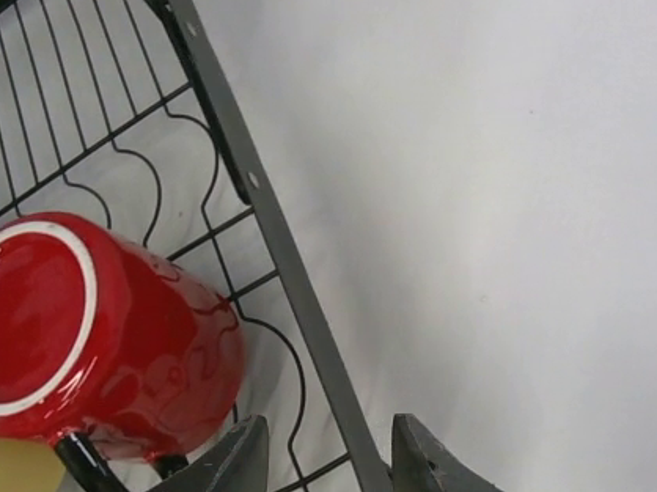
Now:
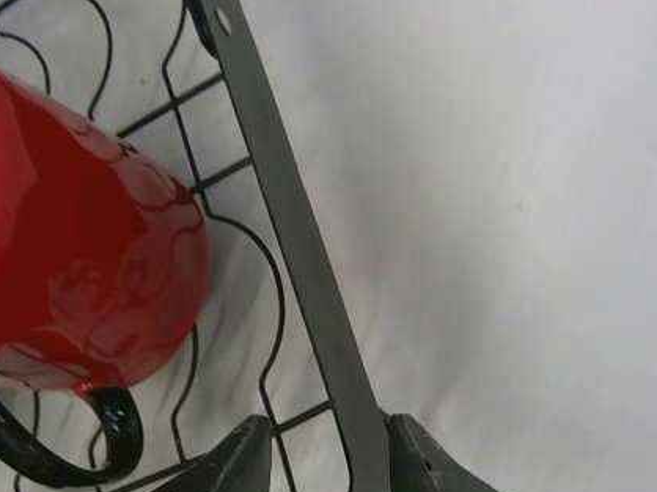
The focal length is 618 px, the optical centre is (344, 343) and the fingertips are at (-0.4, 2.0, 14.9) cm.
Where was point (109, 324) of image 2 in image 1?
[173, 404]
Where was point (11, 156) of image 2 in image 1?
[119, 290]
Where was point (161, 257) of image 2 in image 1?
[211, 349]
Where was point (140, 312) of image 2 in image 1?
[195, 392]
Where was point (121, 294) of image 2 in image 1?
[183, 379]
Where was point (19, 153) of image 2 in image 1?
[124, 287]
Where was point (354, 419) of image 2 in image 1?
[366, 465]
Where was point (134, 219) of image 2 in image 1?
[192, 322]
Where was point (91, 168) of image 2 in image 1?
[164, 290]
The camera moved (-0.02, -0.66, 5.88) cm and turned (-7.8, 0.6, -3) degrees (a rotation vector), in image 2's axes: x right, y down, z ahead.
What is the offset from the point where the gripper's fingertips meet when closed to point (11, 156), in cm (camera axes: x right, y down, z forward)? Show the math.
In image 1: (119, 290)
Lens distortion: small
Corrected for the turn = (119, 290) rotated by (7.8, -0.6, 3) degrees = (112, 191)
Disparity in x = 112 - 11 = 101 px
Pixels from centre = 112 - 344 = -232 px
Depth = (focal length * move right - pixels from centre * move ahead) / disparity = (618 * (-0.02) - (-232) * 5.88) / 101 = (-12.36 - (-1364.16)) / 101 = 1351.8 / 101 = 13.4 cm
Right of the camera = (x - centre x) * depth / focal length = (11 - 344) * 13.4 / 618 = -7.2 cm
Down from the camera = (y - centre y) * depth / focal length = (156 - 343) * 13.4 / 618 = -4.1 cm
Offset = (right, down, depth) - fingertips = (-7.2, -4.1, 13.4) - (-0.4, 2.0, 14.9) = (-6.8, -6.1, -1.5) cm
Between the fingers? no
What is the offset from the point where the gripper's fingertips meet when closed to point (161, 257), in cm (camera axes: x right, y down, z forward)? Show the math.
In image 1: (211, 349)
Lens distortion: small
Corrected for the turn = (211, 349) rotated by (7.8, -0.6, 3) degrees = (205, 257)
Disparity in x = 205 - 161 = 44 px
Pixels from centre = 205 - 344 = -139 px
Depth = (focal length * move right - pixels from centre * move ahead) / disparity = (618 * (-0.02) - (-139) * 5.88) / 44 = (-12.36 - (-817.32)) / 44 = 804.96 / 44 = 18.3 cm
Right of the camera = (x - centre x) * depth / focal length = (161 - 344) * 18.3 / 618 = -5.4 cm
Down from the camera = (y - centre y) * depth / focal length = (257 - 343) * 18.3 / 618 = -2.5 cm
Offset = (right, down, depth) - fingertips = (-5.4, -2.5, 18.3) - (-0.4, 2.0, 14.9) = (-5.0, -4.5, 3.4) cm
Between the fingers? no
